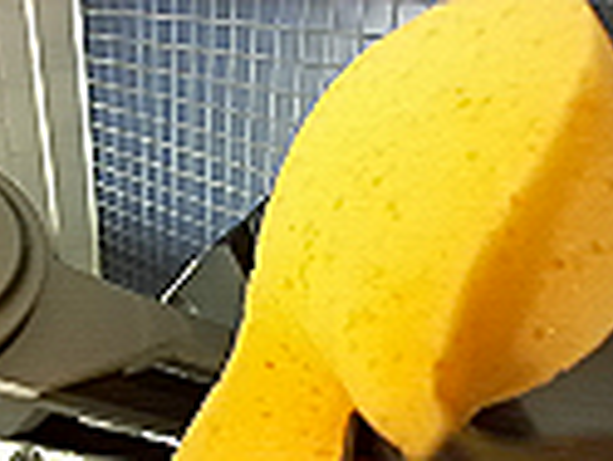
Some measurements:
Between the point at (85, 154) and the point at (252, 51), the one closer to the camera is the point at (252, 51).
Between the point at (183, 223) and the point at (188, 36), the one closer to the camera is the point at (188, 36).
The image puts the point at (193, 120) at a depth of 92.7 centimeters.
